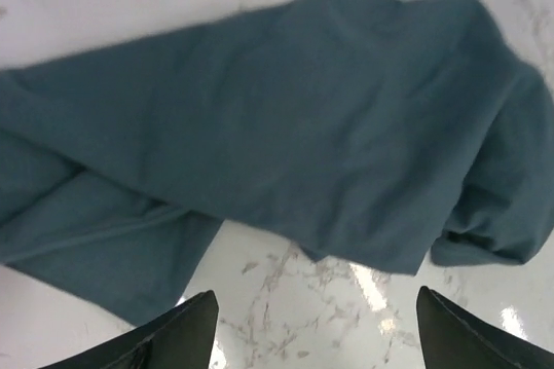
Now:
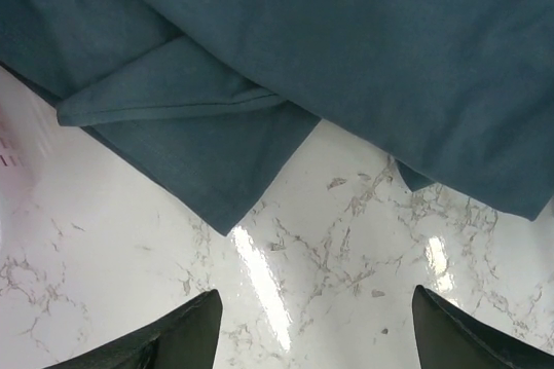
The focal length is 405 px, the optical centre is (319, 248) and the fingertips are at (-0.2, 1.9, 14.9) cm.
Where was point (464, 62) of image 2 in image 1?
[337, 158]
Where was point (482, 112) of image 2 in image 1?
[358, 197]
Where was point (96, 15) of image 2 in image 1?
[0, 160]
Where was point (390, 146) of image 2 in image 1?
[289, 233]
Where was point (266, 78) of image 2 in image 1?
[170, 194]
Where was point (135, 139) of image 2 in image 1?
[55, 265]
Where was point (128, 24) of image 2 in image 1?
[33, 164]
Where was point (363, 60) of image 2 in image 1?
[253, 167]
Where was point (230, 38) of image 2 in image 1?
[133, 167]
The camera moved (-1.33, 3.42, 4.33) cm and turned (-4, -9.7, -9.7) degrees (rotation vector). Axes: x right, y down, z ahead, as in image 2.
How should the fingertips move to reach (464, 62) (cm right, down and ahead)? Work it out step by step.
Same point in image 1: (337, 158)
Lens distortion: small
With the camera's turn undone = (337, 158) rotated by (4, 9.7, 9.7) degrees = (426, 136)
Disparity in y = 136 - 62 = 74 px
Pixels from centre = 136 - 248 = -112 px
Depth = (focal length · move down - pixels from centre · move ahead) / disparity = (405 · 3.42 - (-112) · 4.33) / 74 = (1385.1 - (-484.96)) / 74 = 1870.06 / 74 = 25.3 cm
Right of the camera ≈ 9.2 cm
Down from the camera ≈ -11.8 cm
From the fingertips = (right, down, depth) - fingertips = (9.2, -11.8, 25.3) - (-0.2, 1.9, 14.9) = (9.4, -13.7, 10.4) cm
Would the fingertips close on that exact spot? no
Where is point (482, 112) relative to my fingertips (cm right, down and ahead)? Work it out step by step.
Same point in image 1: (358, 197)
Lens distortion: small
With the camera's turn undone = (358, 197) rotated by (4, 9.7, 9.7) degrees = (441, 179)
Disparity in y = 179 - 112 = 67 px
Pixels from centre = 179 - 248 = -69 px
Depth = (focal length · move down - pixels from centre · move ahead) / disparity = (405 · 3.42 - (-69) · 4.33) / 67 = (1385.1 - (-298.77)) / 67 = 1683.87 / 67 = 25.1 cm
Right of the camera ≈ 10.3 cm
Down from the camera ≈ -8.5 cm
From the fingertips = (right, down, depth) - fingertips = (10.3, -8.5, 25.1) - (-0.2, 1.9, 14.9) = (10.5, -10.4, 10.2) cm
Would the fingertips close on that exact spot? no
